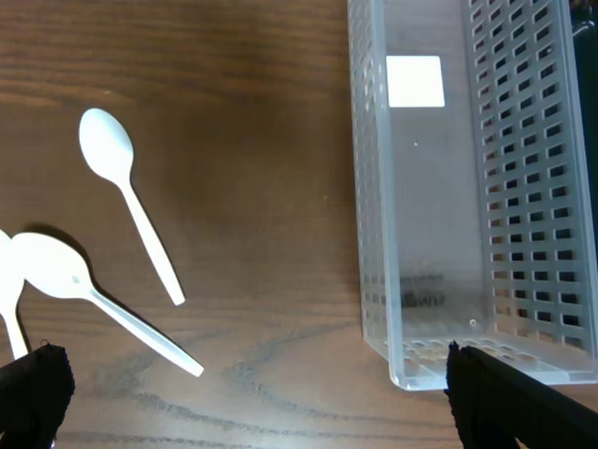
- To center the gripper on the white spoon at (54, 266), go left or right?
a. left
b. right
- a
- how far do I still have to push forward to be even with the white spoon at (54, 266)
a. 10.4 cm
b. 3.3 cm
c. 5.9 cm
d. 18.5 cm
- d
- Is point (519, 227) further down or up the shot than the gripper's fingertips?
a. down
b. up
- b
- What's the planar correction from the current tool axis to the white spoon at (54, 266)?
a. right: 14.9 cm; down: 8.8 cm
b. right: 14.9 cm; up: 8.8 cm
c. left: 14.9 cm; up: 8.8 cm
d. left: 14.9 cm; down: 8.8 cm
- d
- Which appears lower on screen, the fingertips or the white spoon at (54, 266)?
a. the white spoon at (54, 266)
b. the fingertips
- b
